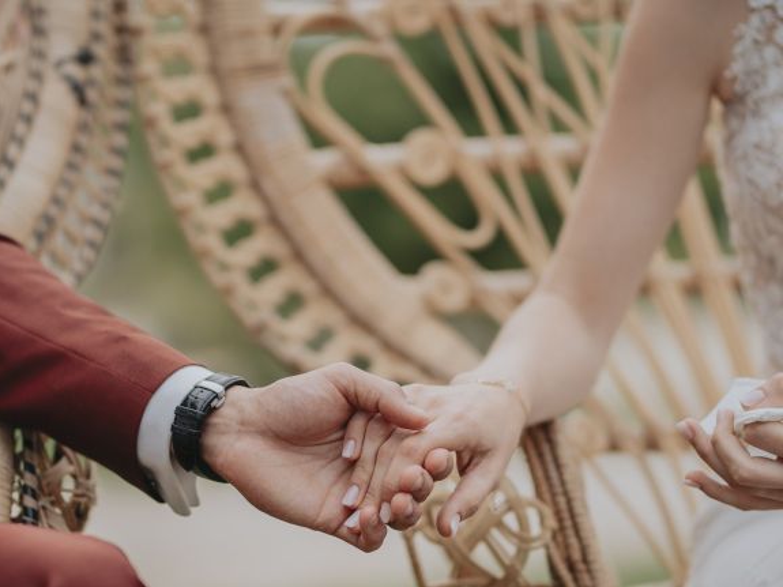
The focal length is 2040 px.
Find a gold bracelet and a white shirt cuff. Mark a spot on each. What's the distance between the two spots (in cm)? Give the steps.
Gold bracelet: at (504, 387), depth ≈ 133.6 cm
White shirt cuff: at (162, 440), depth ≈ 127.7 cm
Offset in the image plane ≈ 22.1 cm
Depth offset = 133.6 - 127.7 = 5.9 cm
Straight-line distance = √(offset in the image plane² + depth offset²) = √(22.1² + 5.9²) = 22.9 cm
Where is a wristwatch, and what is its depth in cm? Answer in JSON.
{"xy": [196, 421], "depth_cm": 126.5}
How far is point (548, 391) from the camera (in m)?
1.391
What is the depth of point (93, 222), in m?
1.550
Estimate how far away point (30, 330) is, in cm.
129.4
